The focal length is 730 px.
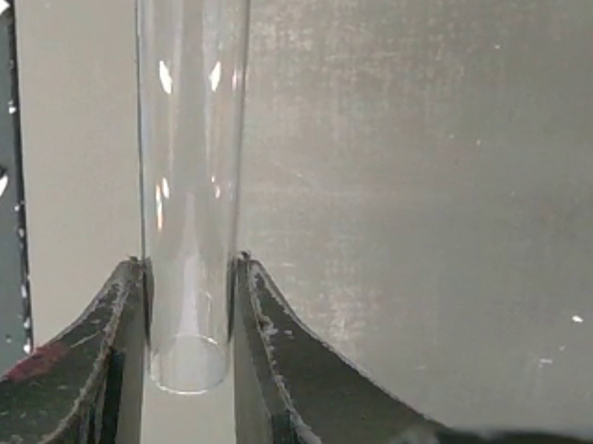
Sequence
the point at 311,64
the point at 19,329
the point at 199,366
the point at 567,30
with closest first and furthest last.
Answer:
the point at 199,366 → the point at 567,30 → the point at 311,64 → the point at 19,329

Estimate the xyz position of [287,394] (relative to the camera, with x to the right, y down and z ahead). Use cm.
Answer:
(-0.1, 1.9, 8.4)

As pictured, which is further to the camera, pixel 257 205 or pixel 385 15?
pixel 257 205

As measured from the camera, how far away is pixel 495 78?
217 millimetres

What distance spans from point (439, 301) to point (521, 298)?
2.4 cm

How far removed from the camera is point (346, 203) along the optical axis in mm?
236

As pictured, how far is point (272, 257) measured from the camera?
24.6cm

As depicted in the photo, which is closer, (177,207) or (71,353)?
(71,353)

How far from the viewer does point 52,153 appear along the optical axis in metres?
0.26

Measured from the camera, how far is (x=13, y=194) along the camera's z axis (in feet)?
0.88

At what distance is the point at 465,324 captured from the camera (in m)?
0.23

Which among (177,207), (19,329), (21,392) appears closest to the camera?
(21,392)

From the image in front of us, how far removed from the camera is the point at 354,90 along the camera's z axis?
0.749 feet

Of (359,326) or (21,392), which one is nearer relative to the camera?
(21,392)

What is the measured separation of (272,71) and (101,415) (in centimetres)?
17.0

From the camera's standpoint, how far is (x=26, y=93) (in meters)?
0.26

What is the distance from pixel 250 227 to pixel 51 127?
0.08 meters

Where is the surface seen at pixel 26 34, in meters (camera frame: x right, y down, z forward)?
(-0.099, -0.069, 0.255)

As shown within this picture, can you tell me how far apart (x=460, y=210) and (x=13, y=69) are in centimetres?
16.6

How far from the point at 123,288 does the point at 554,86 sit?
0.15m

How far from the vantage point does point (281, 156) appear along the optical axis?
23.9 centimetres

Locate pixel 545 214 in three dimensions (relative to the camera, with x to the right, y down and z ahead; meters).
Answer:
(0.072, -0.002, 0.221)

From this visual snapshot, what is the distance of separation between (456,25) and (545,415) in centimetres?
12.0
